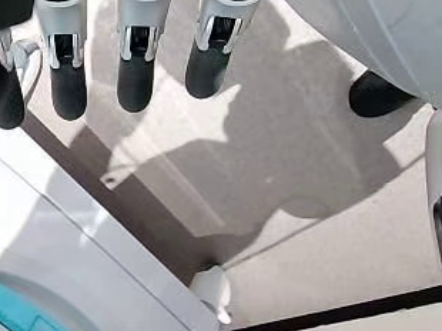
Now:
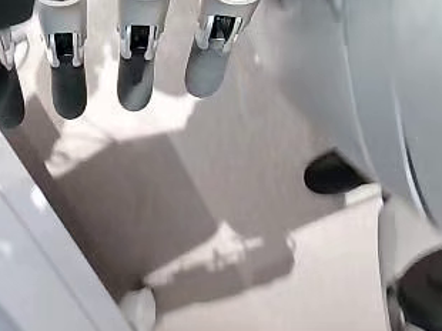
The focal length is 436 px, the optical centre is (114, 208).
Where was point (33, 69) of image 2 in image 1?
hidden
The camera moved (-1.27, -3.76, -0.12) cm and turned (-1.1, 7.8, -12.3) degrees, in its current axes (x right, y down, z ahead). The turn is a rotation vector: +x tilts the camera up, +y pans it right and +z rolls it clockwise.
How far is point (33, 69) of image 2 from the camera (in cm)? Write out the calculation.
Same point in image 1: hidden, so can't triangulate
Depth ~ 76.3 cm
